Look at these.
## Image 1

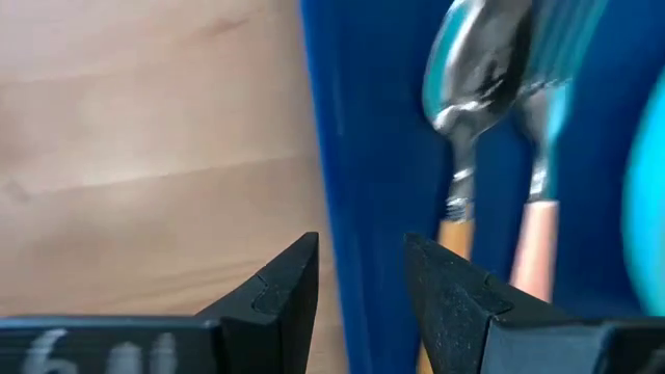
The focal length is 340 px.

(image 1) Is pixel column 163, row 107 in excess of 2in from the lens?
Yes

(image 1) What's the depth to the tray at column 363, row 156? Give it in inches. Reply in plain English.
5.9in or so.

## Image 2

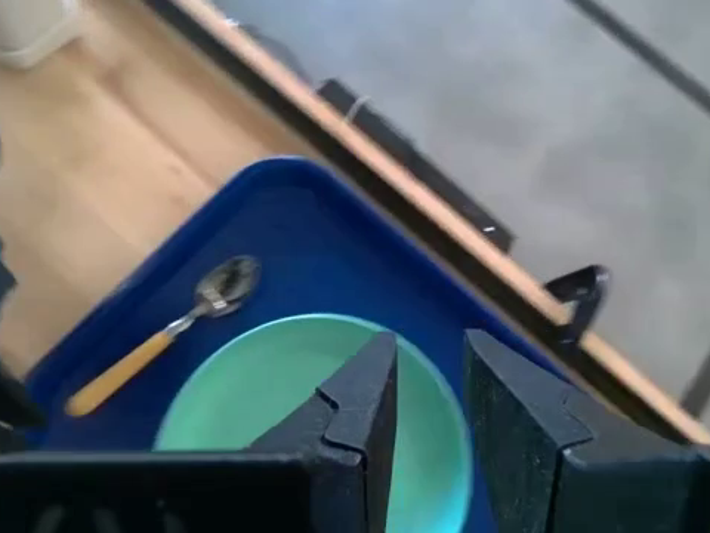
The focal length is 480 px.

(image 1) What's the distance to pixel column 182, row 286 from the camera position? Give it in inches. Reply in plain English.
Around 6.4in.

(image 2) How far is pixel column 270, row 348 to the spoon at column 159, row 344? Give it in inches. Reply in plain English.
Roughly 3.9in in a straight line.

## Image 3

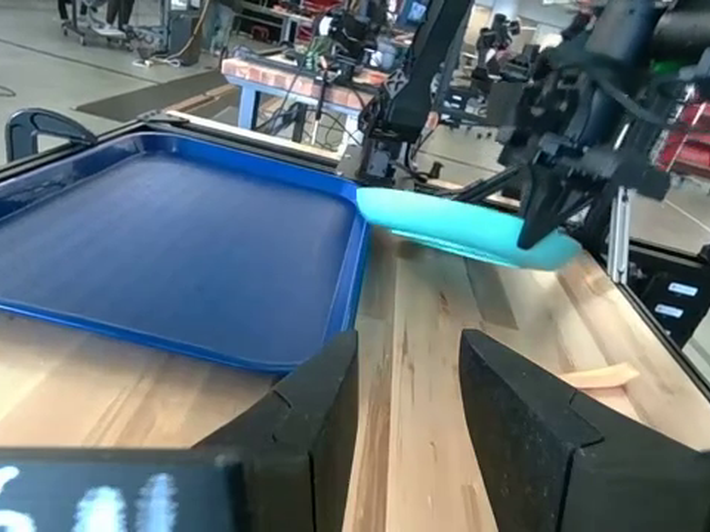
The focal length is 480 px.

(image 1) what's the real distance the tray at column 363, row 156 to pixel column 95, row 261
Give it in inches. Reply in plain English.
approx 5.3in

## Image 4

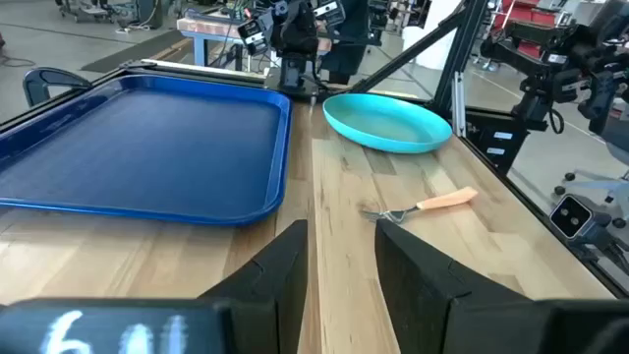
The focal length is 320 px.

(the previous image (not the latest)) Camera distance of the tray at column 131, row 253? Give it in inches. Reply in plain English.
Roughly 17.7in from the viewpoint.

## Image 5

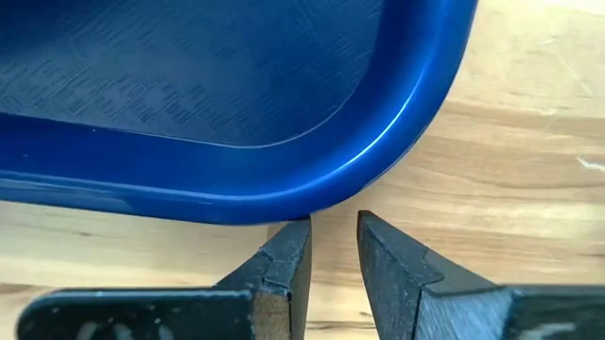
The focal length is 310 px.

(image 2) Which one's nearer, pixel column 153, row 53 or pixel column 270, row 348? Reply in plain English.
Pixel column 270, row 348 is closer.

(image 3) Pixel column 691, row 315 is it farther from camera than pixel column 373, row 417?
Yes

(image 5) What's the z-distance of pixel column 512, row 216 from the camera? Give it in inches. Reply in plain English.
I'd say 5.2in.

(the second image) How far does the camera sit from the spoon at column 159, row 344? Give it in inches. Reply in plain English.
It's roughly 16.9in from the lens.

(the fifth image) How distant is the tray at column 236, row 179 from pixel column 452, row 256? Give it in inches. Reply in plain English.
~4.0in

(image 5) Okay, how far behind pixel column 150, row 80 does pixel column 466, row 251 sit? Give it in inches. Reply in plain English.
About 1.3in further away.

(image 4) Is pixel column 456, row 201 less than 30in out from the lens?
Yes

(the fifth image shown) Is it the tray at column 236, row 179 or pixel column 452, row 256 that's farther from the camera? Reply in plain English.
My answer is pixel column 452, row 256.

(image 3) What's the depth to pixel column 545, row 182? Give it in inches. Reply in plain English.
Estimated at 15.4in.

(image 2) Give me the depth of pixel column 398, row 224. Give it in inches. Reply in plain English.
18.6in from the camera.

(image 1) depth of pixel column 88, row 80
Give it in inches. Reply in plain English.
That's 5.3in.

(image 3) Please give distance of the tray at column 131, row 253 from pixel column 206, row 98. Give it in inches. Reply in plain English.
I get 182.6in.

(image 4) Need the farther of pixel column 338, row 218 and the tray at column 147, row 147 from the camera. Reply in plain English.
The tray at column 147, row 147 is farther.

